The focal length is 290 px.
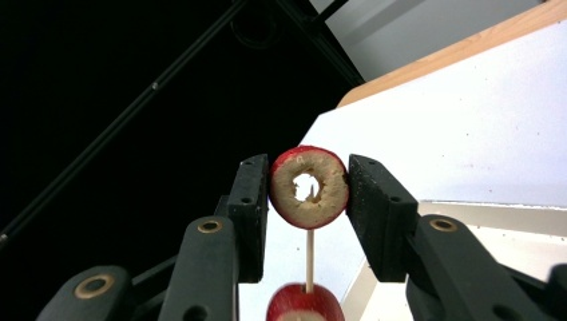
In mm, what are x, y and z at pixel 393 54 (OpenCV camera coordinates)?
(611, -584, 1595)

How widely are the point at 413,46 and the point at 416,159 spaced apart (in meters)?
1.44

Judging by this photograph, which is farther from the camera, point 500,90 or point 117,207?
point 117,207

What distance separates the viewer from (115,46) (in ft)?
3.45

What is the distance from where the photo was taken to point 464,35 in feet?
4.33

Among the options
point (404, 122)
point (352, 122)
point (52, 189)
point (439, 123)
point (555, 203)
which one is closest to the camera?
point (555, 203)

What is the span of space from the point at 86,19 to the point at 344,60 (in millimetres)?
1021

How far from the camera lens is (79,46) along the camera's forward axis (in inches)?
39.51

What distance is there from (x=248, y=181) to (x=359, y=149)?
34.2cm

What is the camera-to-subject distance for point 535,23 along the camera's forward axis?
32.3 cm

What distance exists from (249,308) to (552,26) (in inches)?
16.97

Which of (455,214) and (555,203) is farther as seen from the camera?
(455,214)

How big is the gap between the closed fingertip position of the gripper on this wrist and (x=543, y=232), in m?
0.15

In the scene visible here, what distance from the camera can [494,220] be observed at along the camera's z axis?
0.18 metres

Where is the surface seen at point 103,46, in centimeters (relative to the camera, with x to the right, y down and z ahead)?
(-64.3, -40.9, 103.5)

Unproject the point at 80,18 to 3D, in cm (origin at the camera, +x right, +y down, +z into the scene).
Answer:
(-70.4, -49.6, 100.5)

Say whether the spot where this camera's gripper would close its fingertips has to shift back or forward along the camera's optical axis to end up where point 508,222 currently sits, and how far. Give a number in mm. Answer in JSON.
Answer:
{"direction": "forward", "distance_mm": 66}

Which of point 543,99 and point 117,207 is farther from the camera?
point 117,207

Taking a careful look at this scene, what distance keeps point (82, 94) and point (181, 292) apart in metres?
1.21

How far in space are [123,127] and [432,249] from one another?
3.865 ft

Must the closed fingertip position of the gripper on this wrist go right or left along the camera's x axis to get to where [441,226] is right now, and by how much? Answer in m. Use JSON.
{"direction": "right", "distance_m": 0.028}

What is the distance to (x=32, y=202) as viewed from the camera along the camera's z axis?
3.056 feet

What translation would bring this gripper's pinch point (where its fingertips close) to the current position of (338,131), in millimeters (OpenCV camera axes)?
(87, -55, 385)

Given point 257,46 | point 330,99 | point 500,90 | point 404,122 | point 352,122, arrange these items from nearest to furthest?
1. point 500,90
2. point 404,122
3. point 352,122
4. point 257,46
5. point 330,99

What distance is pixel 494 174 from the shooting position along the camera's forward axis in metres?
0.22

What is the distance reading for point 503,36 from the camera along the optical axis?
1.148ft

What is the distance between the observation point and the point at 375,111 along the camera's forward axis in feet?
1.45
